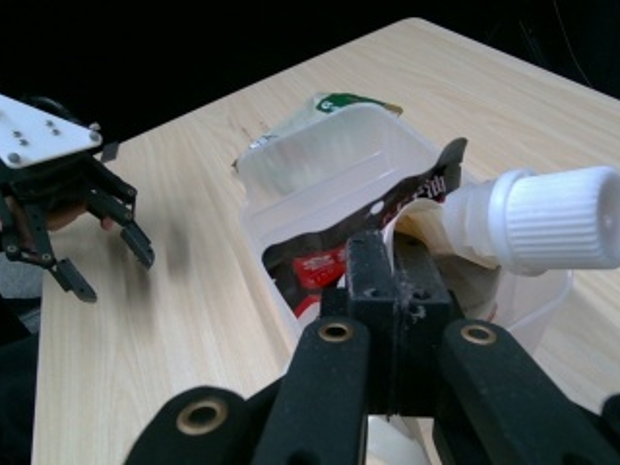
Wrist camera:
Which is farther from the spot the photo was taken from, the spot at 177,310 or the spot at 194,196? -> The spot at 194,196
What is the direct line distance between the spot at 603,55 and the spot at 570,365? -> 134.4 cm
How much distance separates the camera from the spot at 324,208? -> 32.5 cm
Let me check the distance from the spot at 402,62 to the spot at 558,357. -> 45.2 cm
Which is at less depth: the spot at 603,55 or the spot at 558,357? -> The spot at 558,357
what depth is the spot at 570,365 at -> 25.4 cm
